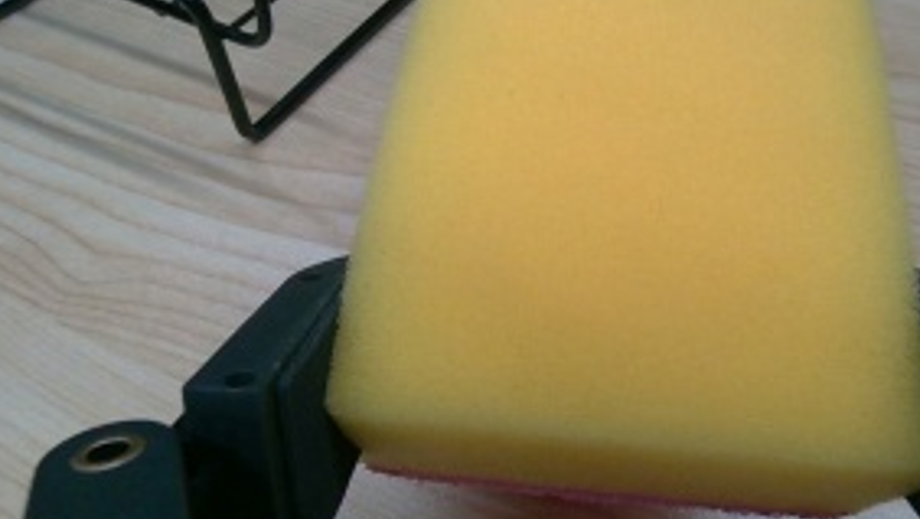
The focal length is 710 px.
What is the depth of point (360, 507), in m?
0.133
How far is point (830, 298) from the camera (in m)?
0.078
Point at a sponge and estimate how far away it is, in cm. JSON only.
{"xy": [631, 318], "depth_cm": 7.7}
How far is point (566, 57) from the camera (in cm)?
9.2
